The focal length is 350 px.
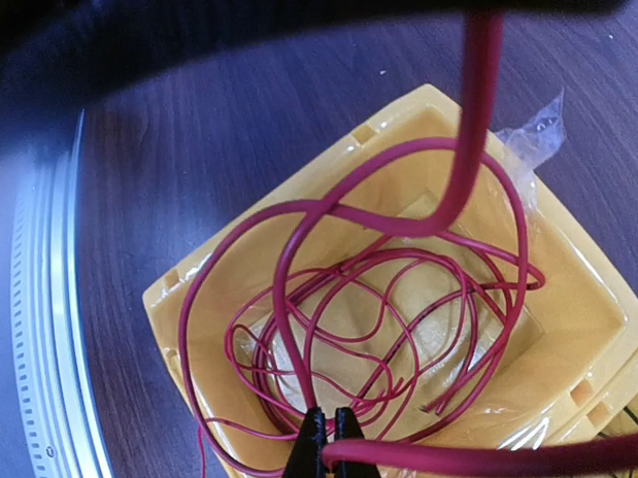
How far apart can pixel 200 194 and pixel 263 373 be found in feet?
0.419

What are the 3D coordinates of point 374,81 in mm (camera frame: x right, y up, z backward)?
(38, 107, -220)

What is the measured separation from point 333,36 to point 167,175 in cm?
16.8

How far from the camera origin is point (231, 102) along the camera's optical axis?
25.1 cm

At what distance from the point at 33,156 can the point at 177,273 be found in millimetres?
385

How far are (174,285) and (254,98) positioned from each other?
17.3cm

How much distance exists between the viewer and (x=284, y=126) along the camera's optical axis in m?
0.229

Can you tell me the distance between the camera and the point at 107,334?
22.3 centimetres

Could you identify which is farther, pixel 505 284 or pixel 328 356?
pixel 328 356

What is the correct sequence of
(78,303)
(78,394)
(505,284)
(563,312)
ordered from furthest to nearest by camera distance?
(78,303) → (78,394) → (505,284) → (563,312)

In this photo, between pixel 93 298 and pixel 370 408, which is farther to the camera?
pixel 93 298

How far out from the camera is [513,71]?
0.636 feet

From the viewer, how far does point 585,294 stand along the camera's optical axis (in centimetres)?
9.1

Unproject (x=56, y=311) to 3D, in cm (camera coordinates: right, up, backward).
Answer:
(-23.3, -6.4, -24.5)

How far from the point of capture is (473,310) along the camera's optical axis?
0.522 ft

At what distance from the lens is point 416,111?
11.4cm

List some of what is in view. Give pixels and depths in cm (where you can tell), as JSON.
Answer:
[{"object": "yellow bin", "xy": [592, 333], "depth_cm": 9.3}, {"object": "red cable", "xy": [481, 96]}]

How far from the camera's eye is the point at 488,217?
0.142 m
